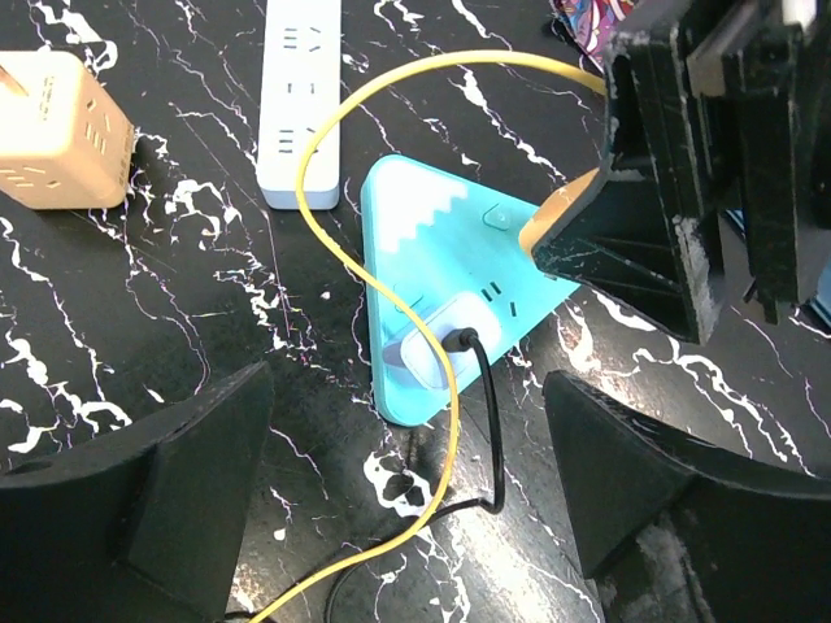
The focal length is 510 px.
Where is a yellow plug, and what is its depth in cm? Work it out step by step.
Location: (65, 133)
Edges: (66, 52), (66, 208)
Size in pixels = 208 - 52 = 156 px
True size ≈ 7.7 cm
Distance from the camera = focal length × true size / size in pixels = 510 × 7.7 / 156 = 25.2 cm
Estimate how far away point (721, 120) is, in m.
0.119
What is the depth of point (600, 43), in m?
0.351
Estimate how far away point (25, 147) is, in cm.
22.8
